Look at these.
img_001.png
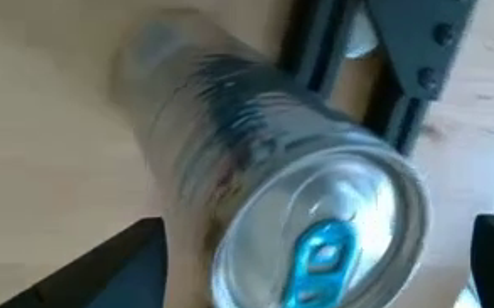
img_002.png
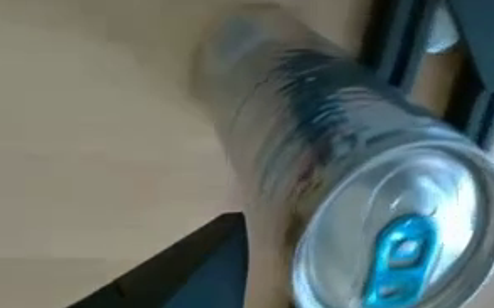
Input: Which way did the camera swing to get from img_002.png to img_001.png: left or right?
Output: right
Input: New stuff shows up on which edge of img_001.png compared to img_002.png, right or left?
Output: right
